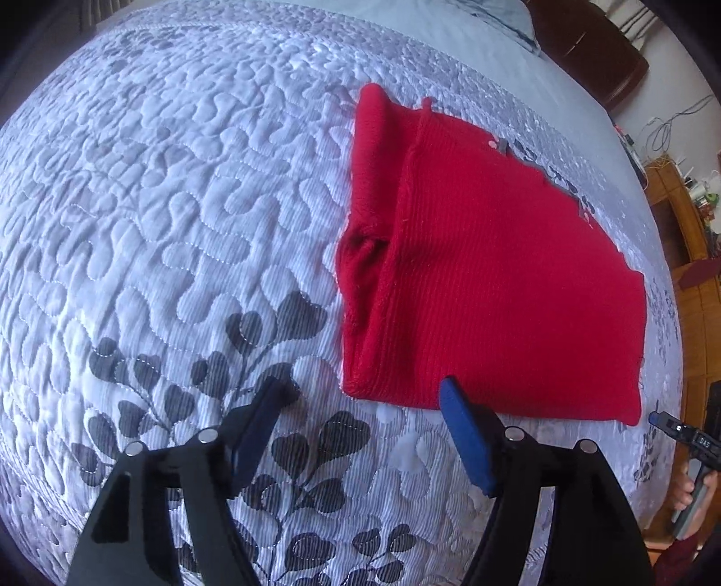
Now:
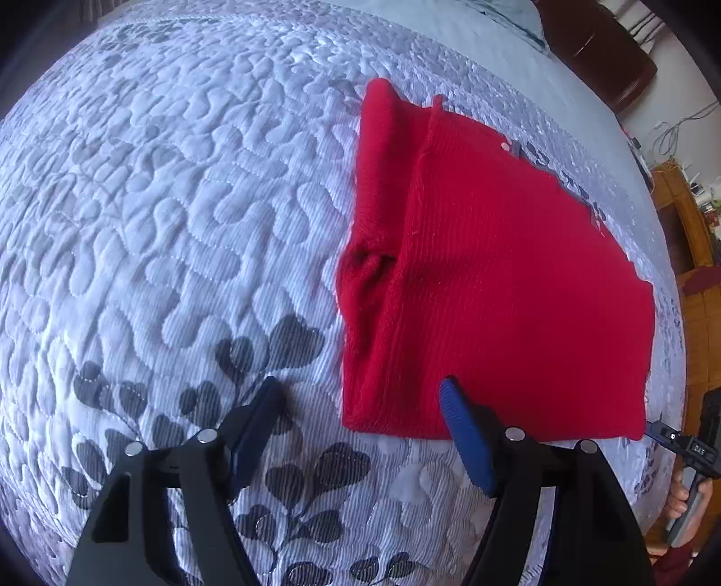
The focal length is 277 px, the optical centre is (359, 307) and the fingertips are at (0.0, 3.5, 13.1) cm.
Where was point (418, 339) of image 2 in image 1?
[410, 313]
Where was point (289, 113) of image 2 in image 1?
[290, 117]
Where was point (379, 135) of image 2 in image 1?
[372, 135]
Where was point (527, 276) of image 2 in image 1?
[512, 262]
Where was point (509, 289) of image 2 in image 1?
[495, 272]
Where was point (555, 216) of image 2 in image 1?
[541, 208]
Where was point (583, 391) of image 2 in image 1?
[574, 372]
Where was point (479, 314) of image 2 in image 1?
[467, 293]
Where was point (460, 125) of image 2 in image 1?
[448, 125]
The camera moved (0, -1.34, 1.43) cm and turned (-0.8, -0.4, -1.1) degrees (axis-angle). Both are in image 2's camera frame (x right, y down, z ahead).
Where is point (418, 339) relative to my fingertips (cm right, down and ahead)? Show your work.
In image 1: (410, 313)
Lens distortion: small
Corrected for the turn = (410, 313) rotated by (0.8, 0.4, 1.1) degrees = (412, 310)
Shift in y = 310 − 339 = -29 px
Pixels from centre = 310 − 307 = 3 px
Depth = (focal length × move down − pixels from centre × move ahead) ÷ shift = (277 × (-1.34) − 3 × 1.43) ÷ (-29) = (-371.18 − 4.29) ÷ (-29) = -375.47 ÷ (-29) = 12.9 cm
Right of the camera = (x − centre x) × depth ÷ focal length = (418 − 359) × 12.9 ÷ 277 = 2.7 cm
Down from the camera = (y − centre y) × depth ÷ focal length = (339 − 307) × 12.9 ÷ 277 = 1.5 cm
From the fingertips = (right, down, depth) − fingertips = (2.7, 1.5, 12.9) − (0.0, 3.5, 13.1) = (2.7, -2.0, -0.2) cm
Between the fingers? no
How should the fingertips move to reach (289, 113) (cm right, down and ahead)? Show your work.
In image 1: (290, 117)
Lens distortion: too large to triangulate
Depth ≈ 15.3 cm
Right of the camera ≈ -4.8 cm
Down from the camera ≈ -13.4 cm
From the fingertips = (right, down, depth) − fingertips = (-4.8, -13.4, 15.3) − (0.0, 3.5, 13.1) = (-4.8, -16.9, 2.2) cm
Between the fingers? no
